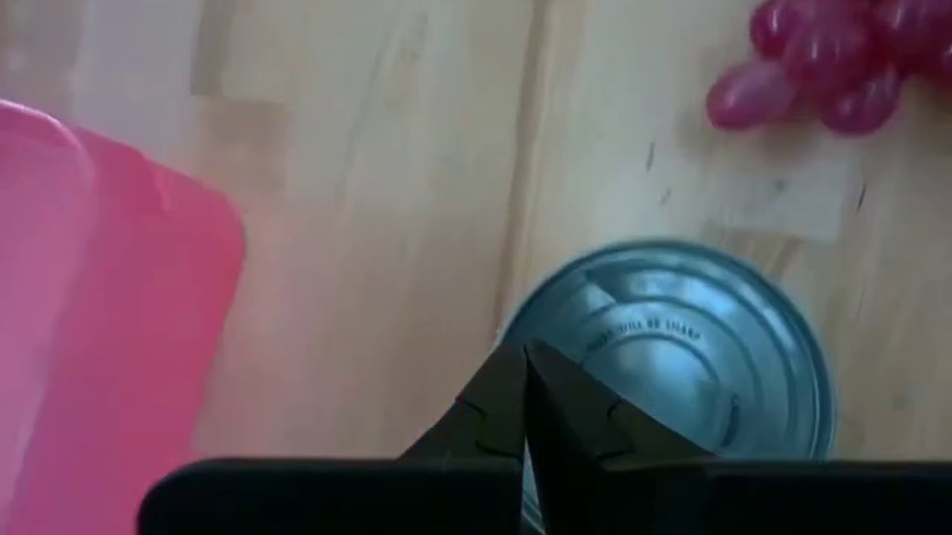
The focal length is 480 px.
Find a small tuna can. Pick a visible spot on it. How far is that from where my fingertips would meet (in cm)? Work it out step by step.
Where the fingertips would meet: at (524, 356), depth ≈ 11.0 cm
Small tuna can: at (676, 324), depth ≈ 12.1 cm
Forward = object depth - fingertip depth = 12.1 - 11.0 = 1.1 cm
Right of the fingertips ≈ 3.9 cm
Down from the fingertips ≈ -0.6 cm
Distance = sqrt(forward^2 + right^2 + down^2) = sqrt(1.1^2 + 3.9^2 + (-0.6)^2) = 4.1 cm
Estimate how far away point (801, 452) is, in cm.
11.6
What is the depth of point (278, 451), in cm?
16.4
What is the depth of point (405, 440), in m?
0.16
